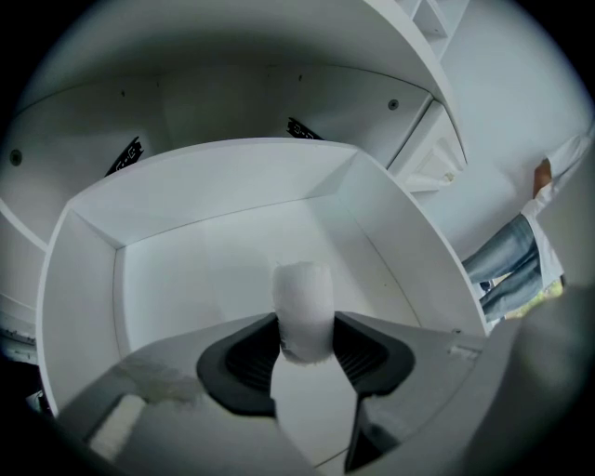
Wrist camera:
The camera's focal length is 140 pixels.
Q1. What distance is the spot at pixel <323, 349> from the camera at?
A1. 8.8 cm

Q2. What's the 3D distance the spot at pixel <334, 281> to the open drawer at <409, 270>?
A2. 8.4 cm

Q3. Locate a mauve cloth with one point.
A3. Mauve cloth not found

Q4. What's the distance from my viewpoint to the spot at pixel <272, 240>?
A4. 13.2 cm

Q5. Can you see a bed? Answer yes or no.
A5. No

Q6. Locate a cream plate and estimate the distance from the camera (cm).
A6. Not visible

